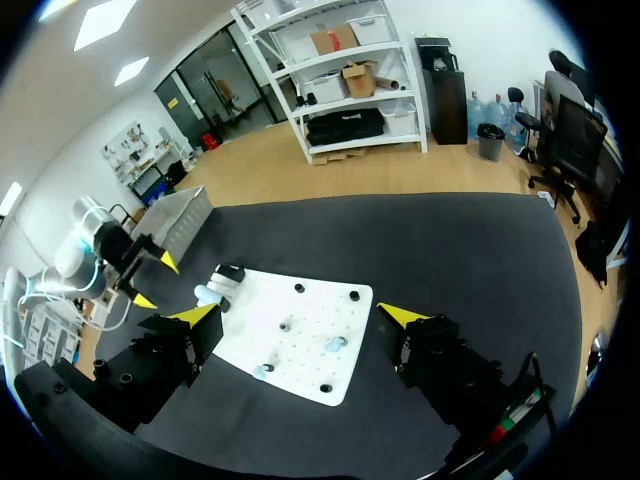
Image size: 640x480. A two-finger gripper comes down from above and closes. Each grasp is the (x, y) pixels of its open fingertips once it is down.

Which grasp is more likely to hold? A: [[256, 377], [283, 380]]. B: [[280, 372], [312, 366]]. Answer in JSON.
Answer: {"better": "A", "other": "misses"}

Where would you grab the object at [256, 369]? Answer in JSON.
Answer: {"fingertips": [[253, 379], [286, 370]]}

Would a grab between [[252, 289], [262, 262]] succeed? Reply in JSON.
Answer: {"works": false, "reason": "misses"}

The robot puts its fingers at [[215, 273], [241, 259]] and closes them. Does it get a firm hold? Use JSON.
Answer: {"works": false, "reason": "slips"}

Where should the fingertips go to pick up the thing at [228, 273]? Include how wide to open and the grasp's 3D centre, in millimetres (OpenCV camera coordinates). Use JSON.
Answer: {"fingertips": [[230, 288], [239, 263]], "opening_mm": 51, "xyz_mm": [-127, 75, 357]}

